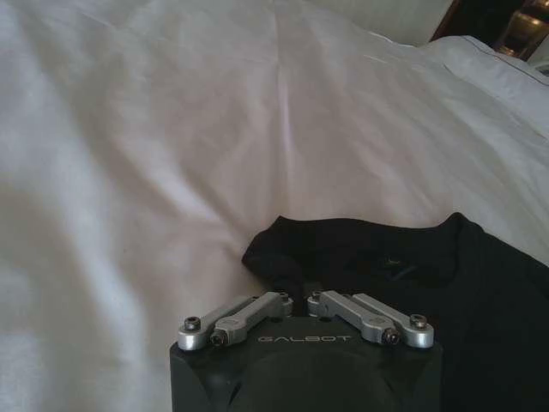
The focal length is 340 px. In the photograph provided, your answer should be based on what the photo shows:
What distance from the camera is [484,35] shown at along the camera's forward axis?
2773mm

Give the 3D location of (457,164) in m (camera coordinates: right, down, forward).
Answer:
(0.241, -0.062, 0.447)

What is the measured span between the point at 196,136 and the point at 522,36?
2337 mm

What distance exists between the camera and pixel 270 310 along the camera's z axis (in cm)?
15.4

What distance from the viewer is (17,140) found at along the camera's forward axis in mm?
214

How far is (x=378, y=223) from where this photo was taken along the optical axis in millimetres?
287

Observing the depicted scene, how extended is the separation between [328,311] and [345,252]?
3.46 inches

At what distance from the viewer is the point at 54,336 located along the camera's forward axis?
5.62 inches

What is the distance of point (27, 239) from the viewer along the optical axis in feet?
0.559

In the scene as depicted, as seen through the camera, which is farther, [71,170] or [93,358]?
[71,170]

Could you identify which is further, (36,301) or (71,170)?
(71,170)

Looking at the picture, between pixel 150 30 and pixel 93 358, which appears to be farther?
pixel 150 30

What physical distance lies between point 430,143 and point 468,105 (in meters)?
0.302

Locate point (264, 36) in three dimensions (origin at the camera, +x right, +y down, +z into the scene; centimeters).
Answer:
(-1.9, -29.2, 56.4)

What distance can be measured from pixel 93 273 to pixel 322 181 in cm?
19.2

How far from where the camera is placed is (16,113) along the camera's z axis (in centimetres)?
23.0

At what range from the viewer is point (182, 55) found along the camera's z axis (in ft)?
1.378
